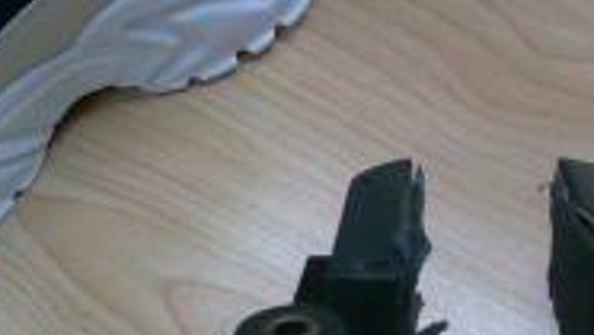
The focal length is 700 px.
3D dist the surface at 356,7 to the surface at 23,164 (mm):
110
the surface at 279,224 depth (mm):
192
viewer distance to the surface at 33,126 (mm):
206
